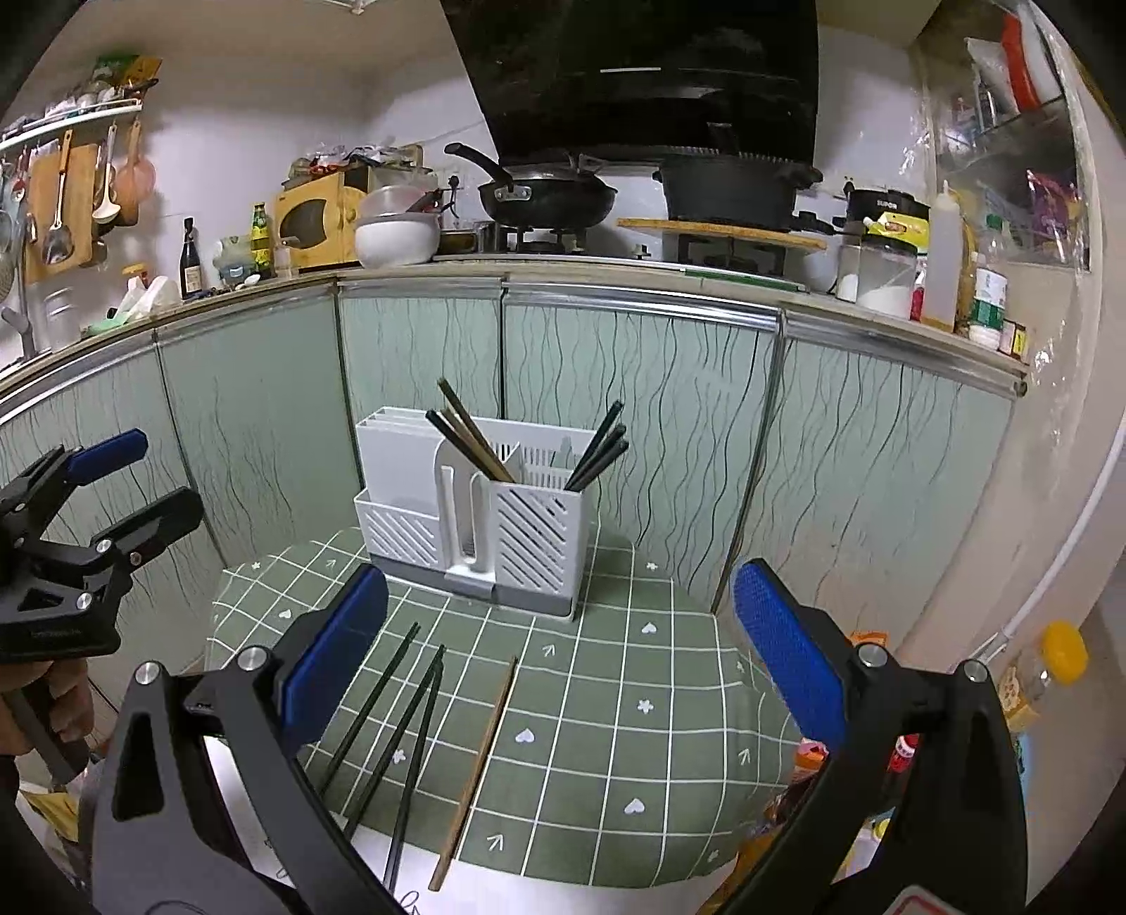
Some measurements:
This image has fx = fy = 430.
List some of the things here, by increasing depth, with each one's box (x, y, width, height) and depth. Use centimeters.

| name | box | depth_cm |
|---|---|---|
| white plastic utensil holder | [355, 407, 239, 212] | 40.6 |
| wooden cutting board | [617, 218, 211, 33] | 61.2 |
| black cooking pot | [653, 153, 170, 79] | 64.9 |
| white bowl | [355, 213, 86, 56] | 76.0 |
| black cooking pot | [445, 143, 171, 89] | 80.7 |

